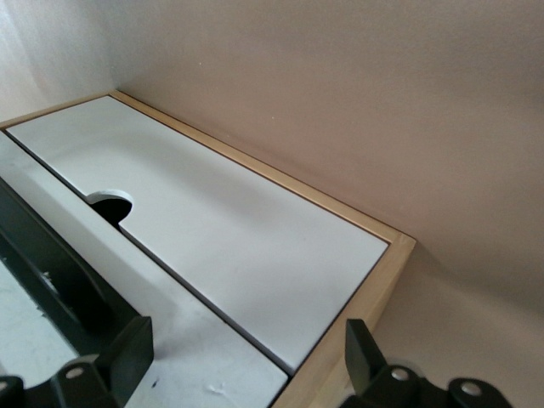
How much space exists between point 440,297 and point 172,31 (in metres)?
0.26

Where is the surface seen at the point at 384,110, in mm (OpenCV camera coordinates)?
(55, -48, 165)

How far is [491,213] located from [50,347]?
212 millimetres

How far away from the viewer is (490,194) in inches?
6.00

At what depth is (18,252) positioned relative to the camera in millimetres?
159

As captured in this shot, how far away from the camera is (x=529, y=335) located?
0.18 meters

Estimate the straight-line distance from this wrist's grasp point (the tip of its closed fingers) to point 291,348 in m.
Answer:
0.03

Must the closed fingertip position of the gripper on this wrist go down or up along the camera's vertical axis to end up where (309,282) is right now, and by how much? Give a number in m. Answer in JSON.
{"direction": "up", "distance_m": 0.020}

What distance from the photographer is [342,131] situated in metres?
0.19

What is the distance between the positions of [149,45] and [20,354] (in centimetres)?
23.5

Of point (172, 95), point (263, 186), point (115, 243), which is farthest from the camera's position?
point (172, 95)

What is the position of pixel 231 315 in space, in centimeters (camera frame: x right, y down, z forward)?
(-2.0, 5.2, 15.5)

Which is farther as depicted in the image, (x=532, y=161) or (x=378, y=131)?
(x=378, y=131)

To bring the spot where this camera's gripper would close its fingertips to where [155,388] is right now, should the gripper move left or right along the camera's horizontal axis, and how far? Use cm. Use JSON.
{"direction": "left", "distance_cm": 3.7}

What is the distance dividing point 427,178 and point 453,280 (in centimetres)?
6.8

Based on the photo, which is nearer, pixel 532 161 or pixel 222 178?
pixel 532 161

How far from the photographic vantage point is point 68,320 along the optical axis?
14.9 centimetres

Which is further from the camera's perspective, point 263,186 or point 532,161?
point 263,186

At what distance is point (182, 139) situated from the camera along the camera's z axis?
277mm

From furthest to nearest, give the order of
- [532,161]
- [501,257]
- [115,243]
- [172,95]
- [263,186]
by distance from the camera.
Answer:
[172,95]
[263,186]
[115,243]
[501,257]
[532,161]

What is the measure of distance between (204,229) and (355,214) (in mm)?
94

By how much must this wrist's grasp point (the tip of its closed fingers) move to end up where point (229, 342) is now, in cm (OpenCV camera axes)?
(-0.9, 0.2, -1.8)

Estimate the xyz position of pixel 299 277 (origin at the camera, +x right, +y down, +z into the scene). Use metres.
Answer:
(0.013, 0.038, 0.173)

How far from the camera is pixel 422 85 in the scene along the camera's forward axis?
14.7 centimetres

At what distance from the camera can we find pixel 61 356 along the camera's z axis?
5.56 inches

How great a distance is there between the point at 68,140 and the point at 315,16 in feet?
0.74

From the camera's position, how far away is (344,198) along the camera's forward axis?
213 millimetres
